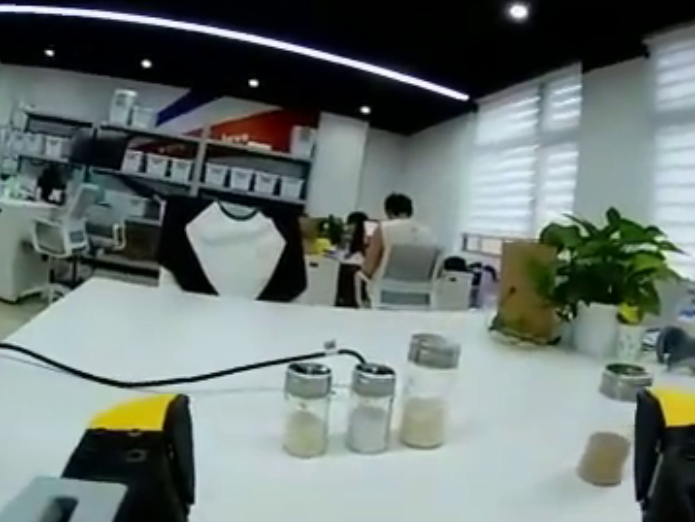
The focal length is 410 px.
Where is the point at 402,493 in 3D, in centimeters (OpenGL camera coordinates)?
(4.0, -20.9, -32.0)

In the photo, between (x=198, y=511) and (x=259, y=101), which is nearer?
(x=198, y=511)

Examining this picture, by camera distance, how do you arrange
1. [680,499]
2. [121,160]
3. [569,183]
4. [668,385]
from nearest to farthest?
[680,499] → [668,385] → [569,183] → [121,160]

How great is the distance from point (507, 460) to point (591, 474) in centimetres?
9.3

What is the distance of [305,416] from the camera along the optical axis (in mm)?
366

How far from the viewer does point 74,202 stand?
2547mm

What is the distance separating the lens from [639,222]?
2.201m

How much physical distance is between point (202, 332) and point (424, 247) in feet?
7.294

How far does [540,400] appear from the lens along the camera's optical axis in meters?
0.557

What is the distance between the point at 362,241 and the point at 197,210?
8.113 feet

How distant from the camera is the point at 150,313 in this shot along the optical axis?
0.767 m

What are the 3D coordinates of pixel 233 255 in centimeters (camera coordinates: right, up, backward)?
(-33.5, 1.2, -116.8)

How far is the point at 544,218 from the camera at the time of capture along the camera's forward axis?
3169 mm

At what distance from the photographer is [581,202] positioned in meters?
2.711

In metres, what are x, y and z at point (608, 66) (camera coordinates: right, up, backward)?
(2.008, 1.507, -2.441)

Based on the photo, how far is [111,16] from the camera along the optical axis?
270.3 cm

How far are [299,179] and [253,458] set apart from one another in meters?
4.995

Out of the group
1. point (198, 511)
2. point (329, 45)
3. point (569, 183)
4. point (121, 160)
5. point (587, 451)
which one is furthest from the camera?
point (329, 45)

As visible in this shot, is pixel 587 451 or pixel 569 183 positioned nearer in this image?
pixel 587 451

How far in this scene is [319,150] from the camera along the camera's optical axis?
5.275 meters

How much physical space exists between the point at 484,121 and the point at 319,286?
2703 mm

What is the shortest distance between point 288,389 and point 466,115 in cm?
471.7

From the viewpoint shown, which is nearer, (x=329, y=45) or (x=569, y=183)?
(x=569, y=183)
